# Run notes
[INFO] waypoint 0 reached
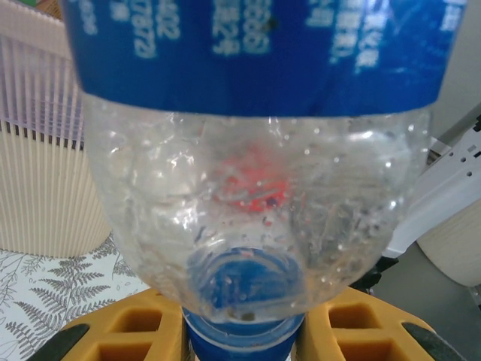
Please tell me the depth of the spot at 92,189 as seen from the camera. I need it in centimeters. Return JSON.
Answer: {"result_cm": 27.8}
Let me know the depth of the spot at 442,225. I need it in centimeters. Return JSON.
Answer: {"result_cm": 66.9}
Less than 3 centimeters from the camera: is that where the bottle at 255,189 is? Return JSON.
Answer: {"result": false}
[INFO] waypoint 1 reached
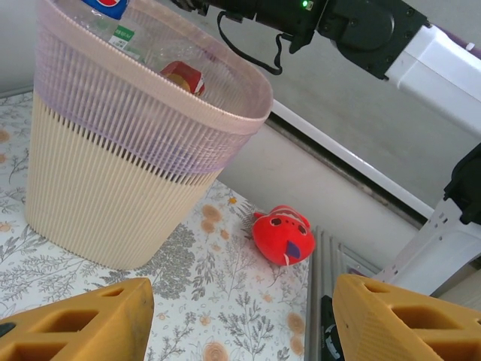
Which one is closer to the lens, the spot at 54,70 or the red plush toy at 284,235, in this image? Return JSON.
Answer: {"result": "spot at 54,70"}
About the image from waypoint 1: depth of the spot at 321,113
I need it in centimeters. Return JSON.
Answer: {"result_cm": 71.5}
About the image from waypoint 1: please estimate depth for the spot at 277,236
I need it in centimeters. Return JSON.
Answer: {"result_cm": 56.5}
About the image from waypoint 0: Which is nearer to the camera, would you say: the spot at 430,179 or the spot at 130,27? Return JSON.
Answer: {"result": "spot at 130,27"}
